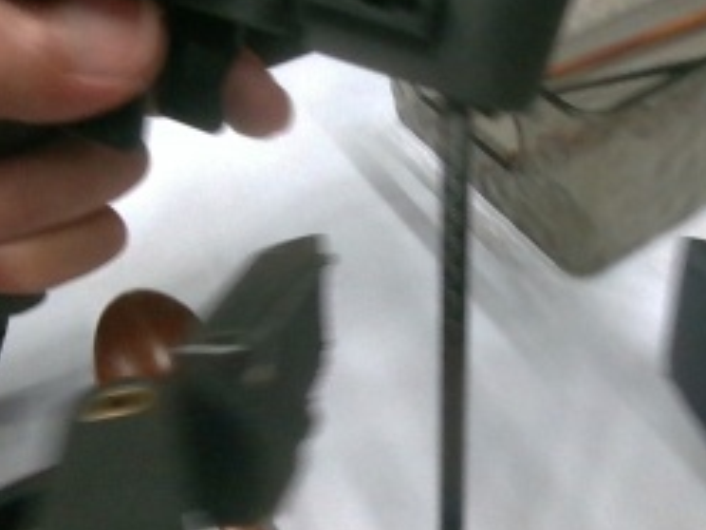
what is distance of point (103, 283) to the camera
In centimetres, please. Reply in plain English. Point (103, 283) appears at a camera distance of 28.8 centimetres.
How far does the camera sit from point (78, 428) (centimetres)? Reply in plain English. From the lens, point (78, 428) is about 6.5 centimetres away.
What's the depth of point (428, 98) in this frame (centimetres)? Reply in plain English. The distance from the camera to point (428, 98) is 27.5 centimetres.
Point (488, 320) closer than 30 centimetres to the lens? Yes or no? yes
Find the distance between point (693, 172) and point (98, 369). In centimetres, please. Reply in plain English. A straight line from point (693, 172) to point (98, 369) would be 22.9 centimetres long.
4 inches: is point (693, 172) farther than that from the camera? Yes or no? yes
